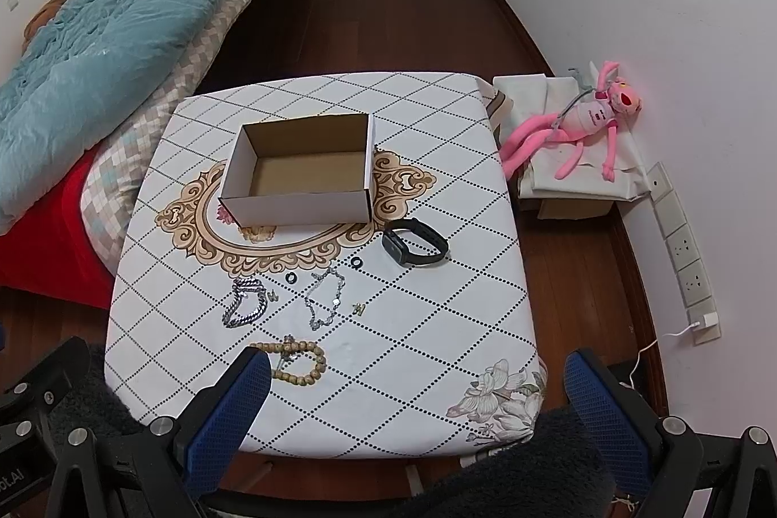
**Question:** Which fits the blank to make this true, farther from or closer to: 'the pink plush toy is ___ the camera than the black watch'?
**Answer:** Farther from.

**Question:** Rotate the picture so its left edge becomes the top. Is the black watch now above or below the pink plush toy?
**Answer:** Above.

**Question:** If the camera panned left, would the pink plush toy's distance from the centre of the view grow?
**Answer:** Yes.

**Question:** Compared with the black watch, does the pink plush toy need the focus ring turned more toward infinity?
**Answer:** Yes.

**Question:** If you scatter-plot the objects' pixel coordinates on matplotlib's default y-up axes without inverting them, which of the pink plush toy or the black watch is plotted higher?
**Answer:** The black watch.

